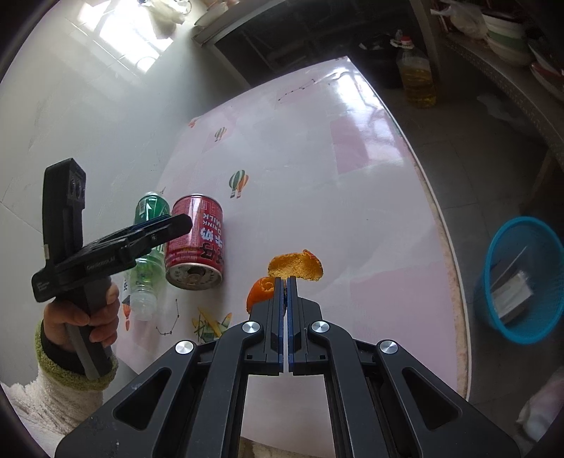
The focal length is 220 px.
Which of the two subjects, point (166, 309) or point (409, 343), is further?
point (166, 309)

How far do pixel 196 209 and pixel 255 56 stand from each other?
1.439 m

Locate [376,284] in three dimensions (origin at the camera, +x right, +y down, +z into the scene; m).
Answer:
(0.063, 0.039, 0.141)

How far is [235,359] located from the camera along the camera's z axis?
61mm

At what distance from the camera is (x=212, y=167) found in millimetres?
359

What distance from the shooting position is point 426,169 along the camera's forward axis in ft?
2.034

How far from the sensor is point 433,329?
4.16 inches

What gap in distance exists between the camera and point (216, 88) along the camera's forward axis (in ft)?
2.731

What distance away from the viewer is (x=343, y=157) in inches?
8.25

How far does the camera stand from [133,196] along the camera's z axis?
1.596ft

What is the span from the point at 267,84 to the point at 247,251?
435 millimetres

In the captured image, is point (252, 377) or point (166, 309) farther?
point (166, 309)

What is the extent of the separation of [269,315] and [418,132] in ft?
2.998

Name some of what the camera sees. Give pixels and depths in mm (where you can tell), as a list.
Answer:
- oil bottle [418, 78]: 616 mm
- blue basket [529, 335]
- can [197, 243]: 191 mm

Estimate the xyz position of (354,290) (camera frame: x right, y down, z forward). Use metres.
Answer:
(0.048, 0.045, 0.148)

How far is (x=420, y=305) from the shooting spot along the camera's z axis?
0.387ft

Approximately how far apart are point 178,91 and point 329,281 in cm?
88.4

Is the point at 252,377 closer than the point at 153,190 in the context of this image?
Yes
